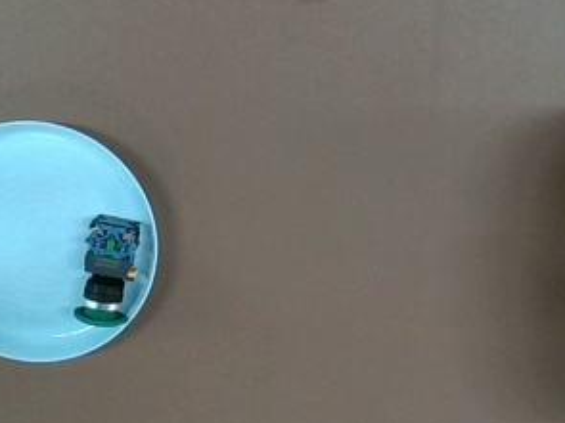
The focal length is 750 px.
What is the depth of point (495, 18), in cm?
54.5
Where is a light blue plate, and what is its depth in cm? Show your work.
Pixel: (10, 201)
Edge pixels: (34, 123), (34, 360)
Span in pixels = 360 - 123 = 237 px
Real span ≈ 18.2 cm
Depth = focal length × real span / span in pixels = 750 × 18.2 / 237 = 57.6 cm
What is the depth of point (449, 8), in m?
0.544
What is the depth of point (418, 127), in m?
0.558
